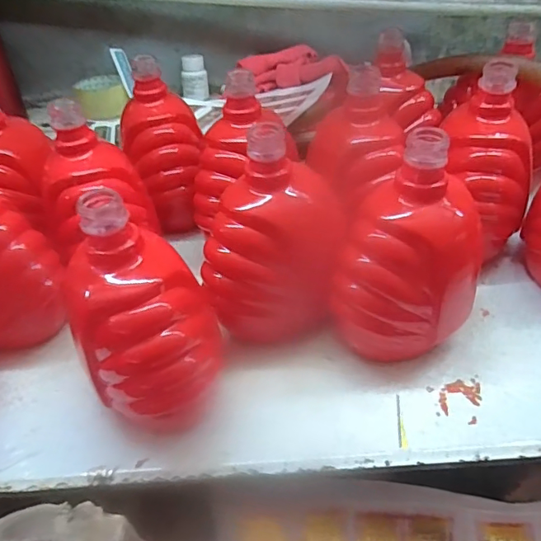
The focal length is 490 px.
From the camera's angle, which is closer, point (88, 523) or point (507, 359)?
point (88, 523)

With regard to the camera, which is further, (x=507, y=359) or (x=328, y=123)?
(x=328, y=123)

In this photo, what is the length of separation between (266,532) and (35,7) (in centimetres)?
73.5

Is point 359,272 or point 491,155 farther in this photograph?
point 491,155

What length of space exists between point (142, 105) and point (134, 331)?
270 millimetres

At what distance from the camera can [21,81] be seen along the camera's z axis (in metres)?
0.727

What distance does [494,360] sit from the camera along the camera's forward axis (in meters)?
0.368

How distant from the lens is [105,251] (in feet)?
0.926

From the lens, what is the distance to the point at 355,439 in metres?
0.330

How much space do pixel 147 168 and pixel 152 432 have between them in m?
0.251

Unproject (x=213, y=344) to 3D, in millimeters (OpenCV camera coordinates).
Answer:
(-38, 49, 324)

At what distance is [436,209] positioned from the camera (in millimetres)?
318

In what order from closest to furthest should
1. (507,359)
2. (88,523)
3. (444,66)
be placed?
(88,523), (507,359), (444,66)

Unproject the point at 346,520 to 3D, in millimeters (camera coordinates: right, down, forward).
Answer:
(63, 208, 403)

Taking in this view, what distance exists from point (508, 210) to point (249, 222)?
0.222 m

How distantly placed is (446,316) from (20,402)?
1.086 ft

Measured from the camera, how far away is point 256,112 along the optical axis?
417 mm

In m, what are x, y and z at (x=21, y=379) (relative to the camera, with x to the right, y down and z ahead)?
(-0.201, 0.088, 0.393)

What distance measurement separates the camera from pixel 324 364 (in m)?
0.372

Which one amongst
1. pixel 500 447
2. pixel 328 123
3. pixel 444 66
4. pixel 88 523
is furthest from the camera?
pixel 444 66

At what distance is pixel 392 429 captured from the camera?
33.3cm

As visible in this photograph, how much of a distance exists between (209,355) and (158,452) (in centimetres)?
8.1

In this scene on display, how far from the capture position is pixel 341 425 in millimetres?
339
